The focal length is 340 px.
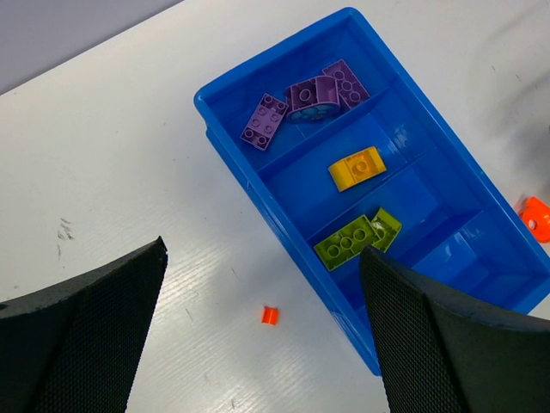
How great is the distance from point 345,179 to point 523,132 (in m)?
0.27

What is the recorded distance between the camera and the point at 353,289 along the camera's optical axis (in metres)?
0.38

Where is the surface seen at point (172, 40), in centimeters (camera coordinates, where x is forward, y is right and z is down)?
(41.1, -12.5, -20.8)

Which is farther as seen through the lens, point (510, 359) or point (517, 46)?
point (517, 46)

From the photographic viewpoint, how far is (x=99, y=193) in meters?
0.37

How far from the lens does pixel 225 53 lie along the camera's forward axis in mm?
416

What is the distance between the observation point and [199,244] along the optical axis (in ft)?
1.22

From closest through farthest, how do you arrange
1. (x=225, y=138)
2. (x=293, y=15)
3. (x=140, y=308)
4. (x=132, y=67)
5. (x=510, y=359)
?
(x=510, y=359), (x=140, y=308), (x=225, y=138), (x=132, y=67), (x=293, y=15)

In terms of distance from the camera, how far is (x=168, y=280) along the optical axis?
36.1 cm

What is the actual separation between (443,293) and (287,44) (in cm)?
30.8

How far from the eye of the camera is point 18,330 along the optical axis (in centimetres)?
6.5

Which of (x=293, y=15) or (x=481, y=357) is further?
(x=293, y=15)

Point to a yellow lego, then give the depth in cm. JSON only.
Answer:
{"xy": [357, 168], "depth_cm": 37.9}

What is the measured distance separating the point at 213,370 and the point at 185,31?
0.40 metres

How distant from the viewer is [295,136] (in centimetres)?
40.1

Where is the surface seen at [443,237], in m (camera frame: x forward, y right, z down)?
(0.355, 0.179, 0.031)

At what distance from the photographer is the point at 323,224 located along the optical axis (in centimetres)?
38.6

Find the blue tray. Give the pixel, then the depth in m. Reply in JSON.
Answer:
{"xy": [455, 258], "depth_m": 0.396}

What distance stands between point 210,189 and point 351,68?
220 mm
